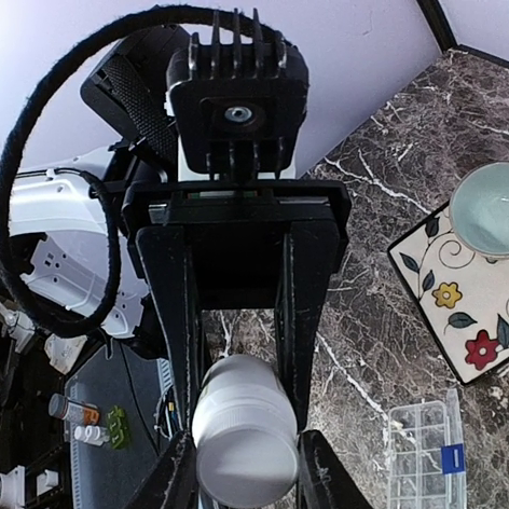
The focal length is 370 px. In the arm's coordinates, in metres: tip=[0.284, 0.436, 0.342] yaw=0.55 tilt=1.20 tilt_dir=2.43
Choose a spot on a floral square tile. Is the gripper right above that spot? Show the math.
Floral square tile: pixel (483, 307)
Where the gripper would land: (248, 447)
Error right in the image: about 0.077 m
Error up in the image: about 0.151 m
Image right, in the arm's axes = (cos(yaw), sin(yaw)) = (cos(0.55), sin(0.55)) = (0.853, 0.523)
Image up, in the arm's axes = (-sin(yaw), cos(yaw)) = (-0.523, 0.853)
Move = error right * image right + error up * image up = 0.077 * (0.853, 0.523) + 0.151 * (-0.523, 0.853) = (-0.013, 0.169) m
Target = tip + move = (0.284, 0.436) + (-0.013, 0.169) = (0.271, 0.605) m
Distance to move = sqrt((-0.013)^2 + 0.169^2) = 0.169 m
Lined up (within 0.02 m)? 0.169 >= 0.02, so no
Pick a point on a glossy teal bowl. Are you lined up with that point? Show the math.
Glossy teal bowl: pixel (501, 204)
Where the gripper would land: (248, 447)
Error right in the image: about 0.144 m
Error up in the image: about 0.244 m
Image right, in the arm's axes = (cos(yaw), sin(yaw)) = (cos(0.55), sin(0.55)) = (0.853, 0.523)
Image up, in the arm's axes = (-sin(yaw), cos(yaw)) = (-0.523, 0.853)
Move = error right * image right + error up * image up = 0.144 * (0.853, 0.523) + 0.244 * (-0.523, 0.853) = (-0.005, 0.283) m
Target = tip + move = (0.284, 0.436) + (-0.005, 0.283) = (0.279, 0.719) m
Distance to move = sqrt((-0.005)^2 + 0.283^2) = 0.283 m
Lined up (within 0.02 m)? 0.283 >= 0.02, so no
